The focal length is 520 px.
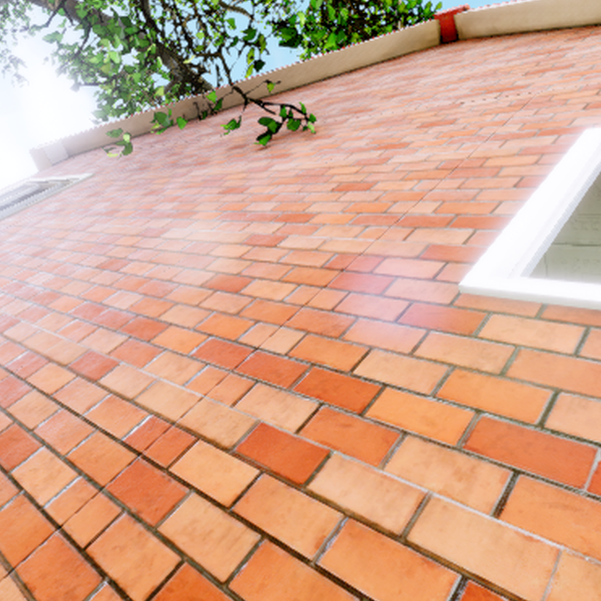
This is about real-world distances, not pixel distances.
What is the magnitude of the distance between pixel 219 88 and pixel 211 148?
2.62 metres

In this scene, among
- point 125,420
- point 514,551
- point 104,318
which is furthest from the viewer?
point 104,318

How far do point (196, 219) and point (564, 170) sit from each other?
79.0 inches

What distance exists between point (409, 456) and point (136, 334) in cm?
128

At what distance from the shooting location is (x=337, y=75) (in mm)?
6784

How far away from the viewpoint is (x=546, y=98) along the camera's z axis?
316 cm

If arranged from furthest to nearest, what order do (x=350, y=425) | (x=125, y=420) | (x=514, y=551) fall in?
(x=125, y=420)
(x=350, y=425)
(x=514, y=551)

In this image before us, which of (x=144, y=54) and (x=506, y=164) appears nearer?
(x=506, y=164)

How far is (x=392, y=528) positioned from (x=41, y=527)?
2.91ft

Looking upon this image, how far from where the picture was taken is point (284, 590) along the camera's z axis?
3.29 ft

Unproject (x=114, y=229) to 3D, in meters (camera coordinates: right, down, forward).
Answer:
(-1.30, -0.50, 3.55)

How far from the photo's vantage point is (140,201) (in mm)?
4017

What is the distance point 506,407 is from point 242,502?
2.10 feet

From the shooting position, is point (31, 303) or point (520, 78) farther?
point (520, 78)

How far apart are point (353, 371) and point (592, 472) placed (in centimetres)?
62

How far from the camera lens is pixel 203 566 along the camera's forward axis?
1.10 meters

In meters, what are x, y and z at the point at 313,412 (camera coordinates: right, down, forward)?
(0.03, 0.29, 1.39)

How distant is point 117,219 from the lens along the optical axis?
375 centimetres

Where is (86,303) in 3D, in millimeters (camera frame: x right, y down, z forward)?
(-1054, 12, 2514)

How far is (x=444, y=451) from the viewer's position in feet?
3.83

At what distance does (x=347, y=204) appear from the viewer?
2613 millimetres

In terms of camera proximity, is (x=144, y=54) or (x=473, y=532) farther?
(x=144, y=54)

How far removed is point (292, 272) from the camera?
2136mm
